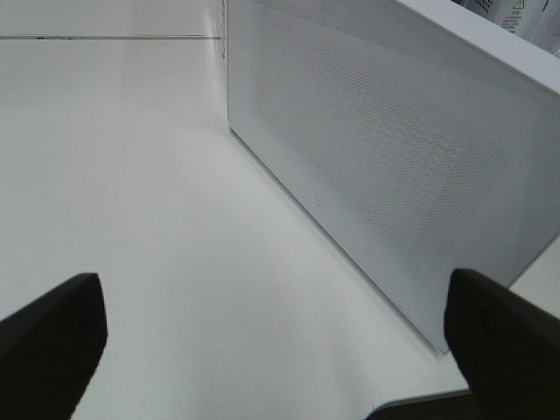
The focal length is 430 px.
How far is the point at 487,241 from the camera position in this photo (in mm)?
264

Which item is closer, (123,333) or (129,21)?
(123,333)

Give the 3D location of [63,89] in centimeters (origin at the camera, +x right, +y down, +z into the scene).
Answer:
(-27.0, -12.7, 54.8)

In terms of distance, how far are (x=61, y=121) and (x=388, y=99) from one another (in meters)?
0.40

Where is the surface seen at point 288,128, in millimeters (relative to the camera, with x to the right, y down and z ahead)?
(9, -59, 405)

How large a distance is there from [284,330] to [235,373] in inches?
2.06

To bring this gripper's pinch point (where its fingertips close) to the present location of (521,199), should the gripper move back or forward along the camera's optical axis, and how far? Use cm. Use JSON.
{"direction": "forward", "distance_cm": 11.4}

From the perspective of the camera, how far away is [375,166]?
1.059 feet

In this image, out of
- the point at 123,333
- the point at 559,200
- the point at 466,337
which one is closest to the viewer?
the point at 466,337

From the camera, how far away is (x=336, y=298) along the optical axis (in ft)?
1.26

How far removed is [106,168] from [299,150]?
0.21 m

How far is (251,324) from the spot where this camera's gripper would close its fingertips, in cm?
25.8

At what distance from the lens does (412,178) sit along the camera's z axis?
11.65 inches

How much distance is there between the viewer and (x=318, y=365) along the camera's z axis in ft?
1.14

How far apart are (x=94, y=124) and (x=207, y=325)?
0.29 m

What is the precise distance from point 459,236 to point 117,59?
0.51 meters

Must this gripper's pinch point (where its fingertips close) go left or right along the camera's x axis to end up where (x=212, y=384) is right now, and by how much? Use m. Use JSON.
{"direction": "left", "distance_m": 0.050}

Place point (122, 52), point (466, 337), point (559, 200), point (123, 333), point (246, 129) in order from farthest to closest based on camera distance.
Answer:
point (122, 52), point (246, 129), point (123, 333), point (559, 200), point (466, 337)

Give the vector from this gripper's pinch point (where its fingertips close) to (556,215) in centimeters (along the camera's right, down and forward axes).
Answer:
(14.2, -1.9, 10.1)

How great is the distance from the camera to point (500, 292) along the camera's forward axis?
0.10 metres

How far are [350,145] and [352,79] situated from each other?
54 mm

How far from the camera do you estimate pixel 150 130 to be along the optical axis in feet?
1.67

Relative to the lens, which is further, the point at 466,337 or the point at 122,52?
the point at 122,52

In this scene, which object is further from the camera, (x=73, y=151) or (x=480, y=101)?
(x=73, y=151)

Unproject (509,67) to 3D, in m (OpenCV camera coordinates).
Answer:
(0.112, -0.060, 0.212)

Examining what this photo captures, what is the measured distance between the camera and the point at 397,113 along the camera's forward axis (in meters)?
0.28

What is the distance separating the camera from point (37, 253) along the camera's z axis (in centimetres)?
39.5
